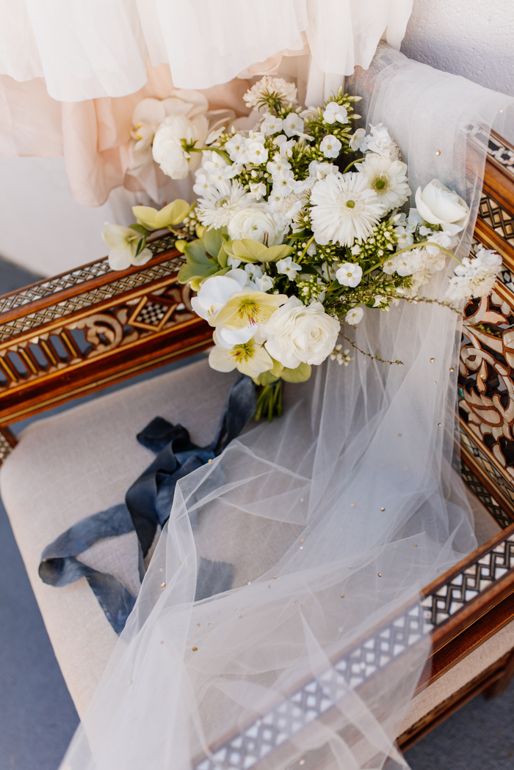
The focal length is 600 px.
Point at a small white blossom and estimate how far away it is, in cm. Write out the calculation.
Position in the image: (475, 276)
Edge pixels: (450, 299), (497, 253)
Apparent span = √((497 - 450)² + (299 - 253)²) = 66 px
Actual span ≈ 5.8 cm
Distance = focal length · actual span / apparent span = 600 · 5.8 / 66 = 52.7 cm
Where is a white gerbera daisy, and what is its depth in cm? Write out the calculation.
Position in the image: (344, 209)
Edge pixels: (323, 244), (363, 174)
Apparent span = √((363 - 323)² + (244 - 174)²) = 81 px
Actual span ≈ 7.6 cm
Distance = focal length · actual span / apparent span = 600 · 7.6 / 81 = 56.3 cm
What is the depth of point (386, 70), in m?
0.621
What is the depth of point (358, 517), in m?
0.726
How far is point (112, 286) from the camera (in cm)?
78.2
